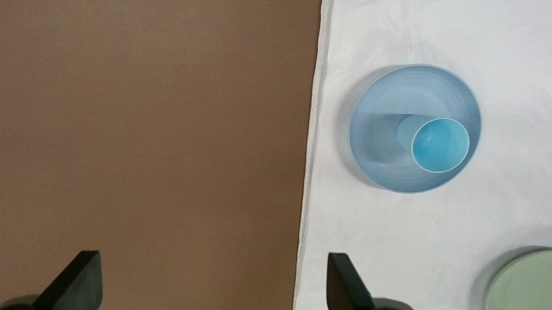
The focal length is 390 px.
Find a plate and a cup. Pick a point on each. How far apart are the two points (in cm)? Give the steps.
Plate: at (427, 90), depth ≈ 58.4 cm
Cup: at (436, 141), depth ≈ 56.9 cm
Difference across the image ≈ 7.7 cm
Depth difference = 58.4 - 56.9 = 1.5 cm
Straight-line distance = √(difference across the image² + depth difference²) = √(7.7² + 1.5²) = 7.8 cm
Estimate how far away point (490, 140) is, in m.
0.598
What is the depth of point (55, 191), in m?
0.651
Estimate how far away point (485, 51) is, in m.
0.572
